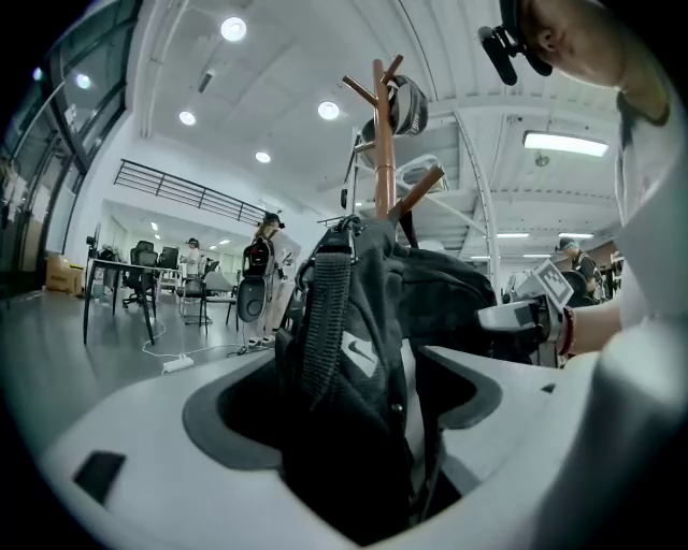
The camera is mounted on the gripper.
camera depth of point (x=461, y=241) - 1.04 m
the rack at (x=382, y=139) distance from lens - 0.23 m
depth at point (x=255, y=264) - 1.50 m
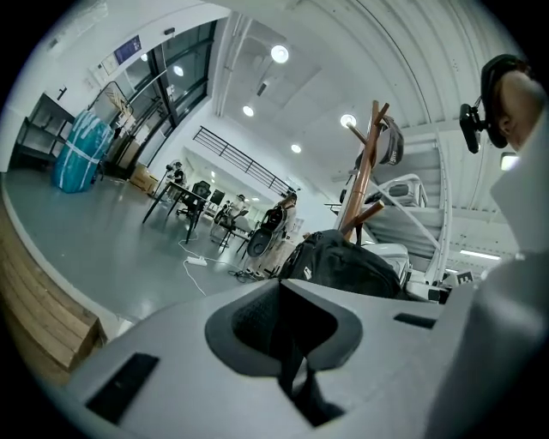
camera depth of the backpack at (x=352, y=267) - 0.22 m
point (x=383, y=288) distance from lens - 0.19 m
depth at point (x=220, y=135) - 4.80 m
